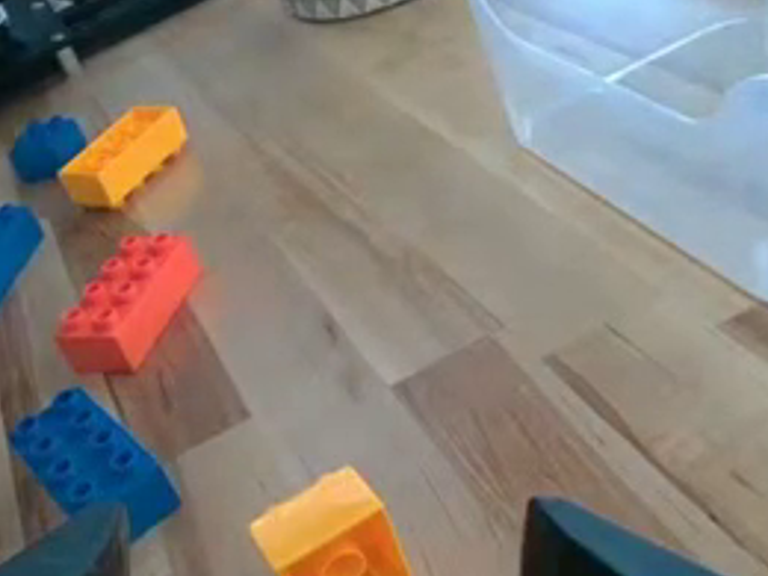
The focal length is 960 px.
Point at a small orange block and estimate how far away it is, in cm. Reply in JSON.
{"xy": [323, 533], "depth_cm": 24.2}
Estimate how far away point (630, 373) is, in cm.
29.1
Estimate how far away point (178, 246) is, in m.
0.405
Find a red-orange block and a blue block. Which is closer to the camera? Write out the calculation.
Red-orange block: pixel (113, 329), depth: about 37.1 cm
Blue block: pixel (93, 465), depth: about 31.2 cm
Comparison: 31.2 < 37.1
Answer: blue block
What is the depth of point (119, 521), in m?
0.101
